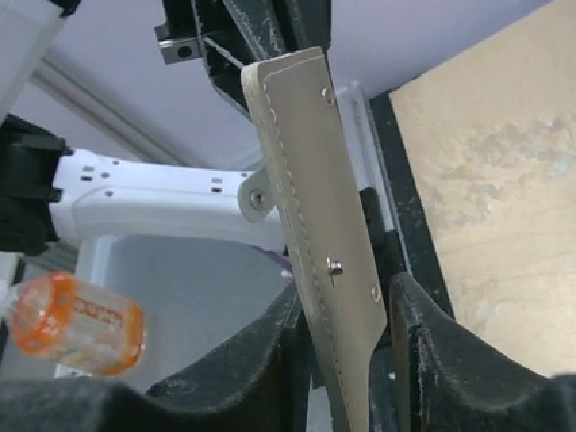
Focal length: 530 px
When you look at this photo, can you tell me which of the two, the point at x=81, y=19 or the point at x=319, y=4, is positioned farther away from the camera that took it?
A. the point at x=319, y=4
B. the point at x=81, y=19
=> B.
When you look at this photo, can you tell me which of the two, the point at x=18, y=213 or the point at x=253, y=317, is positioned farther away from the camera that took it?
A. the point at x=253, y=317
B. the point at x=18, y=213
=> A.
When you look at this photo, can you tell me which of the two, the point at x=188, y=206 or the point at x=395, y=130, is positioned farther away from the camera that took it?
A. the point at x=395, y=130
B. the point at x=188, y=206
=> A.
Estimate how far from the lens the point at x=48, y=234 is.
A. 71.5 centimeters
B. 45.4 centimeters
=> B.
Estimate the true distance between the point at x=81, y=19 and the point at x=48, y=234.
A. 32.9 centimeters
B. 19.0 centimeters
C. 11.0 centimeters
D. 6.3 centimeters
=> A.
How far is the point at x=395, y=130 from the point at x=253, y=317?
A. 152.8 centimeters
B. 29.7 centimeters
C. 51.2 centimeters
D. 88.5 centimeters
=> B.
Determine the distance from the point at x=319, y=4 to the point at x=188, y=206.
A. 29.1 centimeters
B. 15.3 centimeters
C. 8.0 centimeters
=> A.
